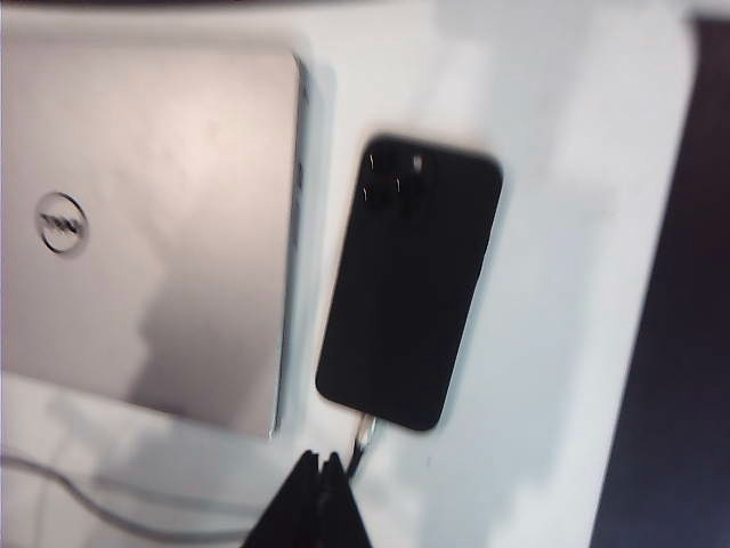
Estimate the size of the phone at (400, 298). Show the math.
Physical size ≈ 16.3 cm
Opposite edges: (372, 416), (438, 146)
Size in the image = √((438 − 372)² + (416 − 146)²) = 278 px
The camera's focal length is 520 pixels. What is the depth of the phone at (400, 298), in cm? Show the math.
Depth = focal length × physical size / size in the image = 520 × 16.3 / 278 = 30.5 cm
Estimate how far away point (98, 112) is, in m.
0.322
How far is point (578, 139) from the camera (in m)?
0.268
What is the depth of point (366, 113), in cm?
29.6
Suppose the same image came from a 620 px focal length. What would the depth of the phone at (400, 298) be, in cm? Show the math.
Depth = focal length × physical size / size in the image = 620 × 16.3 / 278 = 36.4 cm
